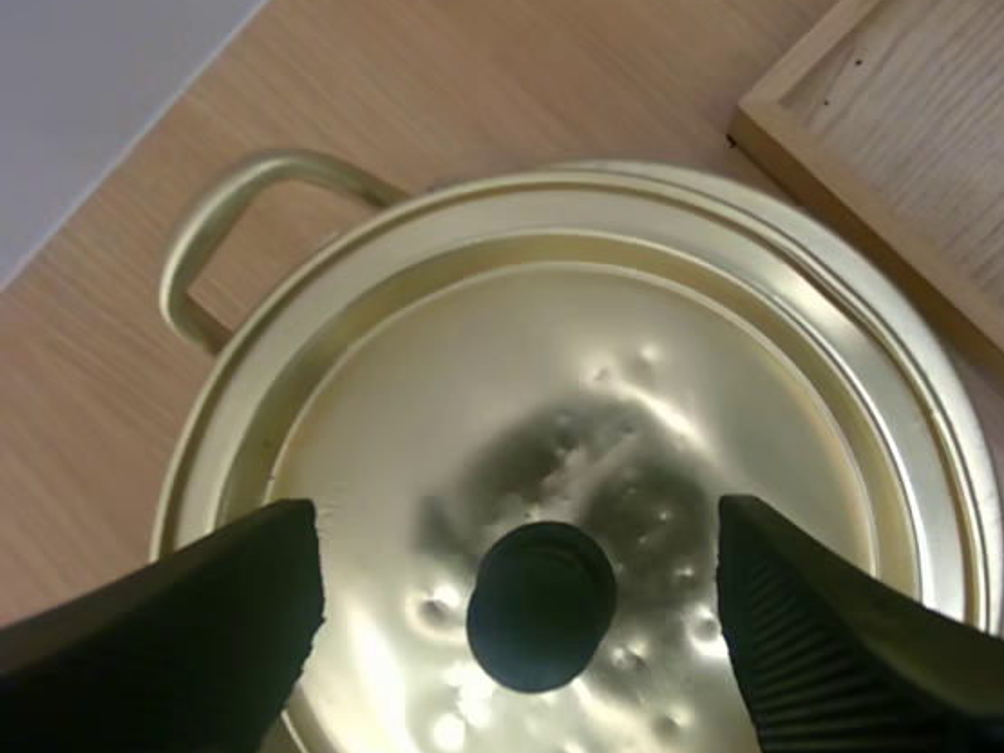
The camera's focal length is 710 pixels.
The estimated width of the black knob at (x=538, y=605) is 2.5 cm.
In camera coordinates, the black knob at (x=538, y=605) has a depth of 11.9 cm.
